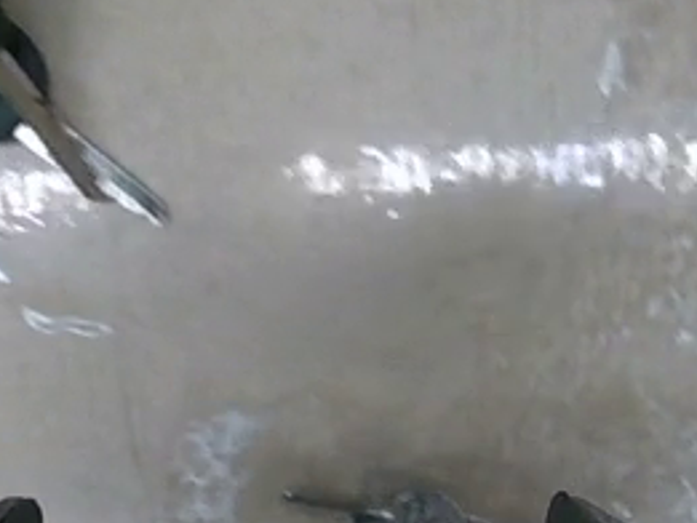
### The spot at (148, 158) is less than 40 cm from camera, true?
yep

### depth of the spot at (511, 390)
Answer in cm.
19.3

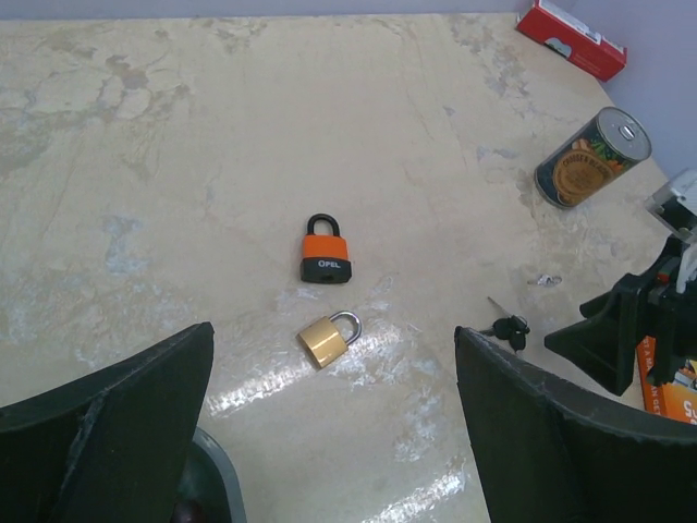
### The spot at (583, 434) is less than 10 cm from camera, true?
yep

### depth of the spot at (426, 178)
Answer in cm.
50.0

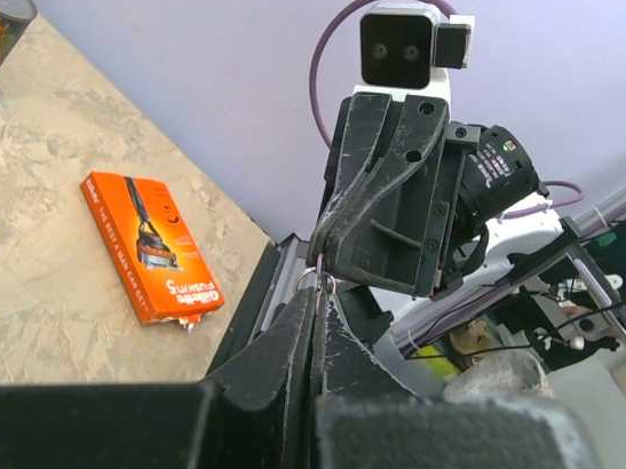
### The spot at (253, 112) is less than 200 cm from camera, true?
yep

### depth of the spot at (183, 286)
Answer in cm.
48.2

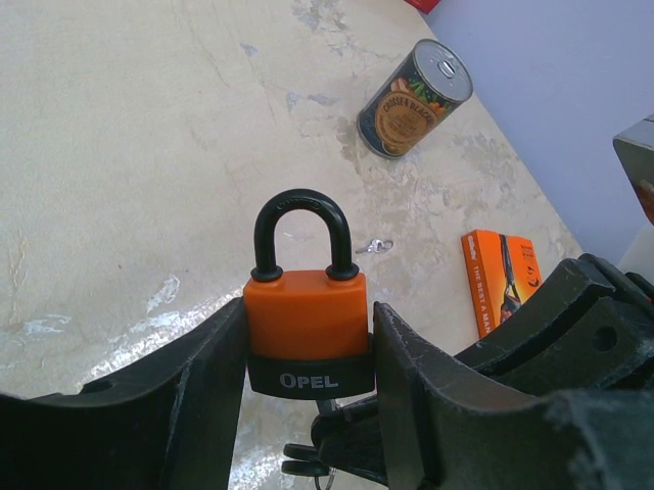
### The spot at (330, 23) is less than 30 cm from camera, true?
nope

### depth of the spot at (380, 54)
Answer in cm.
53.4

